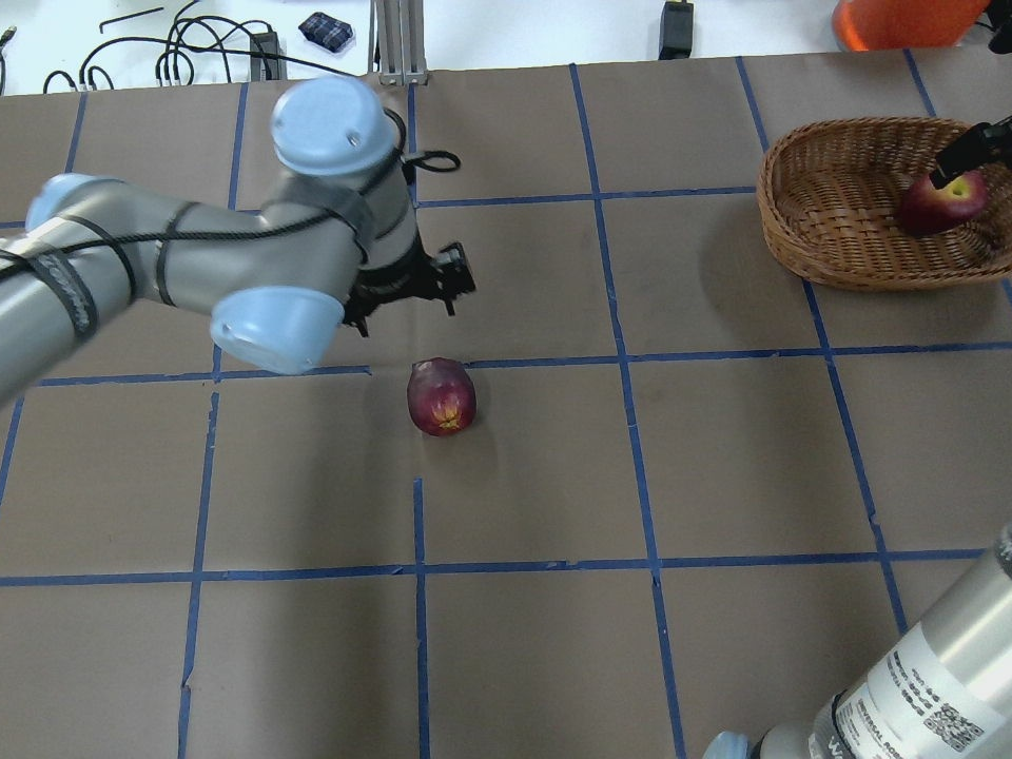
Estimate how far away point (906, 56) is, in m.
1.034
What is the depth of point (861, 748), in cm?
43.3
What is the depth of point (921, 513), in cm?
77.9
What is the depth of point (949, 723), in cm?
39.4
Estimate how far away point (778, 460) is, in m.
0.812
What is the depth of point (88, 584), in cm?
80.0
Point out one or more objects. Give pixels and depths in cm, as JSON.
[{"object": "red yellow apple", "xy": [927, 209], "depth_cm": 86.6}, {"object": "dark purple apple", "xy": [442, 397], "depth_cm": 79.0}, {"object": "black power adapter", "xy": [676, 20], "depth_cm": 116.8}, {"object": "oval wicker basket", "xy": [832, 194], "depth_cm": 93.7}, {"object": "aluminium frame post", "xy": [396, 42], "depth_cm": 99.9}]
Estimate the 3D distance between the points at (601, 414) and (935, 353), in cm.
40.0
